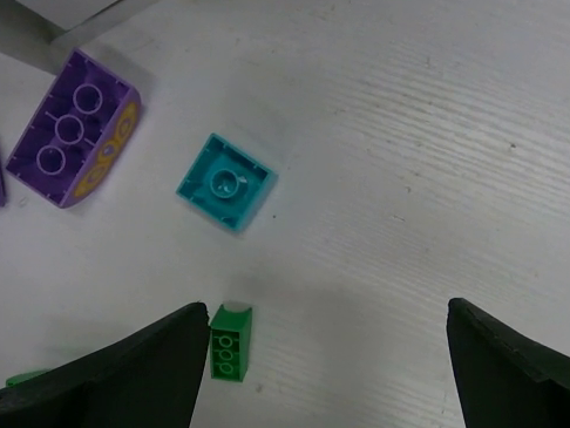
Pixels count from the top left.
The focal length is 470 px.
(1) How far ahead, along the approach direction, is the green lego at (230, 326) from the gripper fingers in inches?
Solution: 1.2 inches
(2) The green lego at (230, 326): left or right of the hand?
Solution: Left
